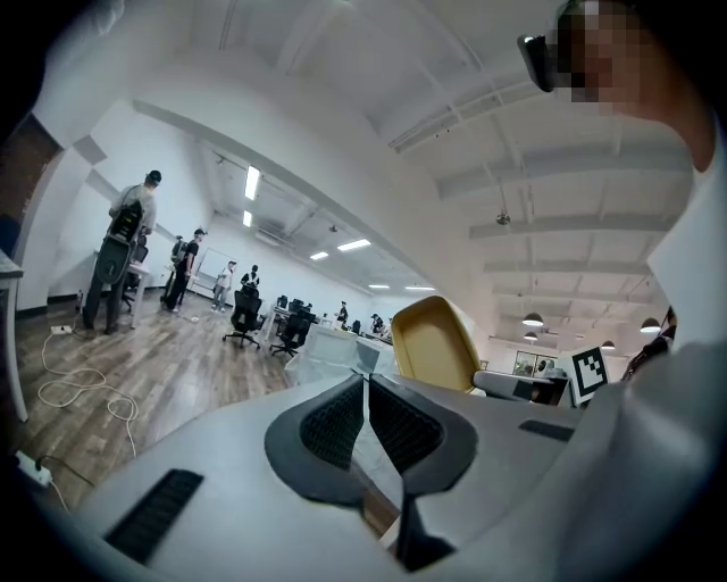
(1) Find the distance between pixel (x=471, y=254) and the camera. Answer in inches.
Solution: 155.3
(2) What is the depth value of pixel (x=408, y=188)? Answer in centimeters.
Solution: 226.7
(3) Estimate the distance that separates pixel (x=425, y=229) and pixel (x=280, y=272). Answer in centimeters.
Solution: 558.4
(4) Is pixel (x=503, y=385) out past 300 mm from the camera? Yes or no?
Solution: no
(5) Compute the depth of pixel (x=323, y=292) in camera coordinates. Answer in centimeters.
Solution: 685.6
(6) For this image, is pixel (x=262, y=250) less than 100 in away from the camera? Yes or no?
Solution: no
